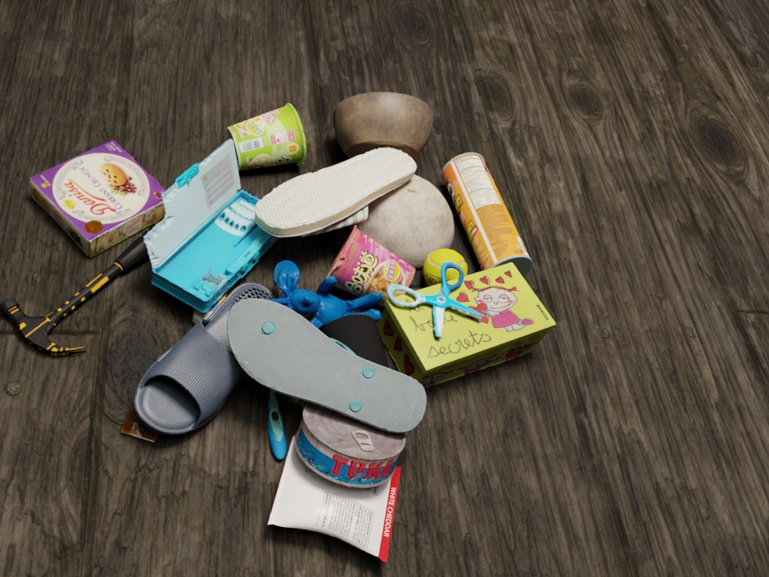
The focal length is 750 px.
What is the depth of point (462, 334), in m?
1.023
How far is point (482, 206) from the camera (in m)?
1.162
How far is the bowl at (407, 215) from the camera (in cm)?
117.4
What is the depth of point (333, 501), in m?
0.889
